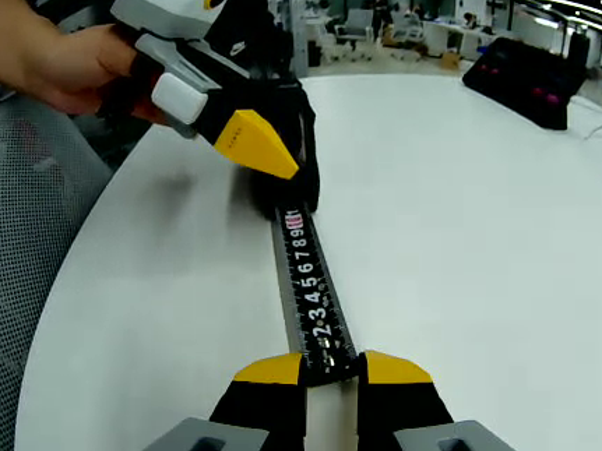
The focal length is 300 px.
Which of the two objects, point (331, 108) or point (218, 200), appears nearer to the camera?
point (218, 200)

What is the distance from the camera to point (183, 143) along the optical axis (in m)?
0.355

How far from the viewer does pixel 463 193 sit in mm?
233

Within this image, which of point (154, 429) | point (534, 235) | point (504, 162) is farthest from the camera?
point (504, 162)

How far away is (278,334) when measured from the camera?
15.2 centimetres

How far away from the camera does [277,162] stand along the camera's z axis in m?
0.182

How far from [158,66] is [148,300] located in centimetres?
15.1

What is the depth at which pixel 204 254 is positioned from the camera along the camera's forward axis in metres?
0.201

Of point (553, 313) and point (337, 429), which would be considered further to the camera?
point (553, 313)

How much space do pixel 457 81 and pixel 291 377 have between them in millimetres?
683

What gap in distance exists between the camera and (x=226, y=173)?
28.4 centimetres

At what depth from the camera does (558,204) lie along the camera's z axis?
0.207 m

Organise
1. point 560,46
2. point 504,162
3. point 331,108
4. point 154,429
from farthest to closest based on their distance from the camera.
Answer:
point 560,46
point 331,108
point 504,162
point 154,429

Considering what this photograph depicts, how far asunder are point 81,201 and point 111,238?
0.305 feet

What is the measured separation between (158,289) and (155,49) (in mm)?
155

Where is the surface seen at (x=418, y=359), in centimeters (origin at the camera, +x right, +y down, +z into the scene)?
(5.8, 7.0, 13.2)

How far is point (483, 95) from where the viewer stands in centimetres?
45.3

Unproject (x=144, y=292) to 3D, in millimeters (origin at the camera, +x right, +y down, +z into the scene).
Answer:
(-106, 46, 177)

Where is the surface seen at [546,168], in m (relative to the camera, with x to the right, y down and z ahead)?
(0.289, -0.064, 0.256)

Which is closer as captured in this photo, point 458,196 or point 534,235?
point 534,235

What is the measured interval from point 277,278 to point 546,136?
449 millimetres

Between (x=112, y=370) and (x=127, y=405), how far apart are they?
0.083ft

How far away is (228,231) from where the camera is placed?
8.60 inches
